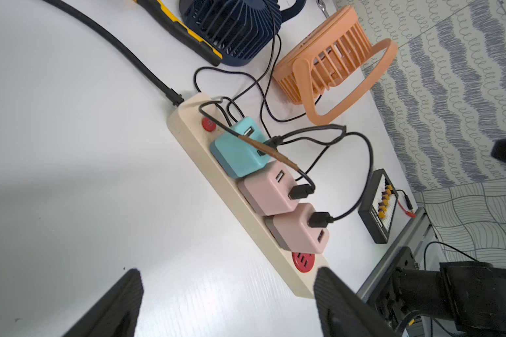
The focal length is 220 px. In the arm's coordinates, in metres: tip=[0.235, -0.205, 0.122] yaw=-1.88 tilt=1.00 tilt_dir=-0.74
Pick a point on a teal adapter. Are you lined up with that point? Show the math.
Teal adapter: pixel (240, 159)
Going straight down, the gripper lands at: (154, 268)
Error right in the picture ~ 0.047 m
Error up in the picture ~ 0.081 m
Picture right, in the arm's axes = (cos(yaw), sin(yaw)) = (cos(-1.88), sin(-1.88)) = (-0.304, -0.953)
Picture up, in the arm's axes = (-sin(yaw), cos(yaw)) = (0.953, -0.304)
Move = error right * picture right + error up * picture up = 0.047 * (-0.304, -0.953) + 0.081 * (0.953, -0.304) = (0.063, -0.069) m
Target = tip + move = (0.235, -0.205) + (0.063, -0.069) = (0.298, -0.274) m
Distance to move = sqrt(0.063**2 + (-0.069)**2) = 0.093 m
Lined up (within 0.02 m)? 0.093 >= 0.02, so no
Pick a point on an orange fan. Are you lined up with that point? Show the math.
Orange fan: pixel (337, 48)
Going straight down, the gripper lands at: (154, 268)
Error right in the picture ~ 0.170 m
Error up in the picture ~ 0.236 m
Picture right, in the arm's axes = (cos(yaw), sin(yaw)) = (cos(-1.88), sin(-1.88)) = (-0.304, -0.953)
Picture up, in the arm's axes = (-sin(yaw), cos(yaw)) = (0.953, -0.304)
Move = error right * picture right + error up * picture up = 0.170 * (-0.304, -0.953) + 0.236 * (0.953, -0.304) = (0.173, -0.234) m
Target = tip + move = (0.235, -0.205) + (0.173, -0.234) = (0.408, -0.439) m
Distance to move = sqrt(0.173**2 + (-0.234)**2) = 0.291 m
Lined up (within 0.02 m)? 0.291 >= 0.02, so no
